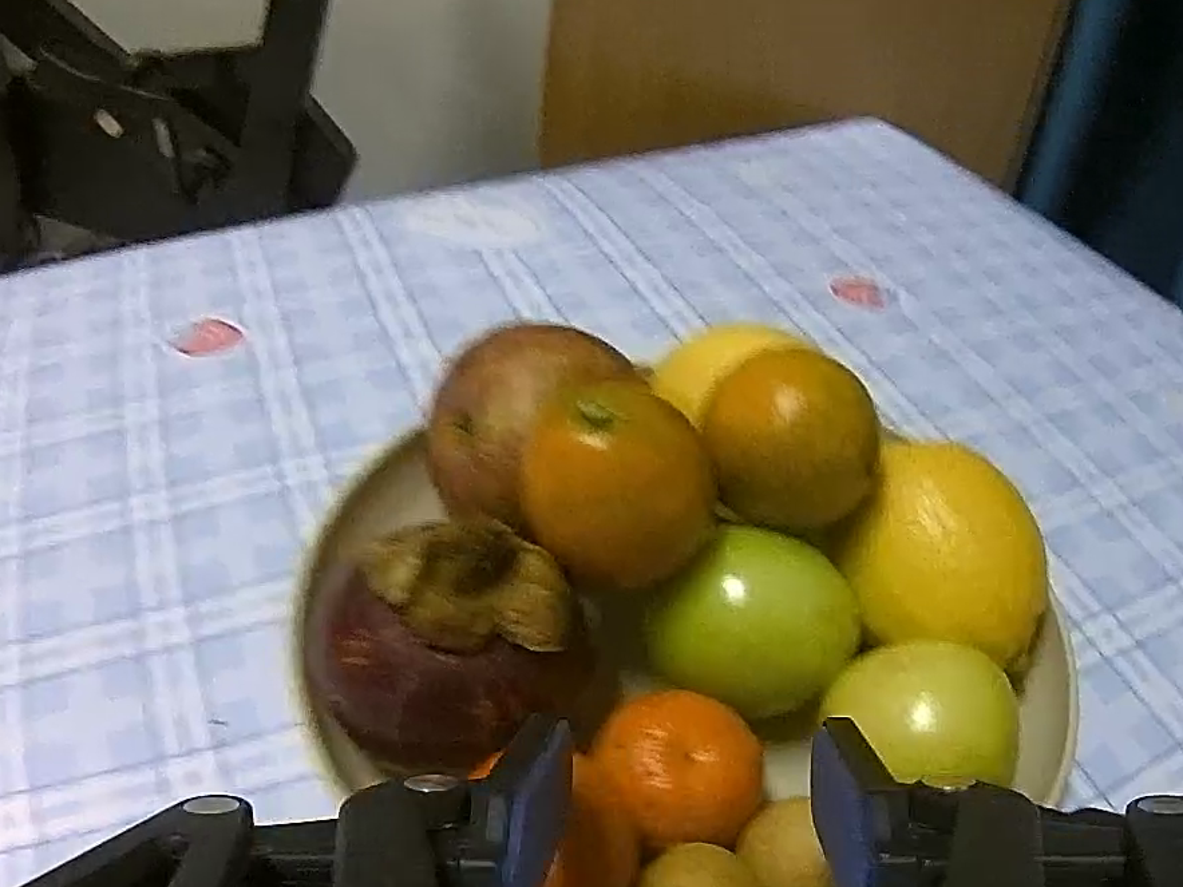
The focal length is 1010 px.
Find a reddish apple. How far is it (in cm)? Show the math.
Location: (503, 415)
Endpoints: (443, 503), (579, 331)
Size in the image = sqrt((579 - 443)^2 + (503 - 331)^2) = 219 px
Actual size ≈ 5.6 cm
Distance = focal length * actual size / size in the image = 1010 * 5.6 / 219 = 25.8 cm
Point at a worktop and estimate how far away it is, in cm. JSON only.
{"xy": [35, 509], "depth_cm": 26.4}
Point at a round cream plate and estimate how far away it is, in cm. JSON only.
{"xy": [1055, 668], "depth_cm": 24.4}
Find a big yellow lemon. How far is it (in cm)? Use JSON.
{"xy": [950, 554], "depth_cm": 23.1}
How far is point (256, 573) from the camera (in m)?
0.26
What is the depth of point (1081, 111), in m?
0.57
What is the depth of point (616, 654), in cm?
23.2
